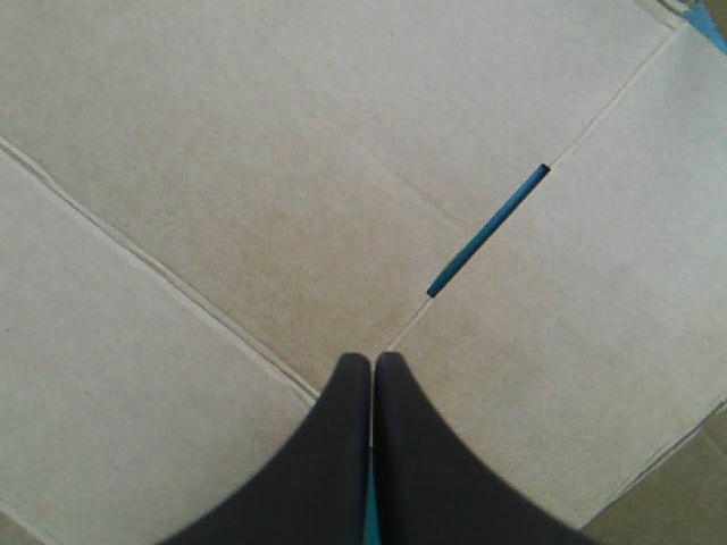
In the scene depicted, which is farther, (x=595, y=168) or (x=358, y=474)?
(x=595, y=168)

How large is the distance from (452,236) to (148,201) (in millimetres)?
109

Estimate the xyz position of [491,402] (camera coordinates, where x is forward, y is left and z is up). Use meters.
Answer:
(0.206, -0.047, -0.057)

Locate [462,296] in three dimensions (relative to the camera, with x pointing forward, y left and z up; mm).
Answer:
(199, -36, -18)

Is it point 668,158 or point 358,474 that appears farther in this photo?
point 668,158

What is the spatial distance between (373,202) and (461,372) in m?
0.070

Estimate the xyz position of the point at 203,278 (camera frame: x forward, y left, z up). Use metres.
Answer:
(0.206, 0.058, -0.012)

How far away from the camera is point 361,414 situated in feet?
0.302

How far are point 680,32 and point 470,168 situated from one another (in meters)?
0.076

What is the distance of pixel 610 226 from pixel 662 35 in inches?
2.44

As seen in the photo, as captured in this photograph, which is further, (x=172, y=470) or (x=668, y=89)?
(x=172, y=470)

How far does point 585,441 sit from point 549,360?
0.111 feet

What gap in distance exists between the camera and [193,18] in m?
0.189

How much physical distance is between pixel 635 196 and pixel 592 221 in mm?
16

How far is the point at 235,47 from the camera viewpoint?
19.0 cm

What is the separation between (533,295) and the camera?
0.647 feet

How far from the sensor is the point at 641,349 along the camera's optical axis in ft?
0.649

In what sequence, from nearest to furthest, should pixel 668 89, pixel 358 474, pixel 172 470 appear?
pixel 358 474 < pixel 668 89 < pixel 172 470

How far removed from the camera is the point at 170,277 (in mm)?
207

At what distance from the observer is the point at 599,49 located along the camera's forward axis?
7.13 inches

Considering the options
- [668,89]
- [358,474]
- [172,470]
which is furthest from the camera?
[172,470]

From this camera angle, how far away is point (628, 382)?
0.657 ft

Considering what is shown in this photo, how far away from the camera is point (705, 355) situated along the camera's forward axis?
0.644 feet
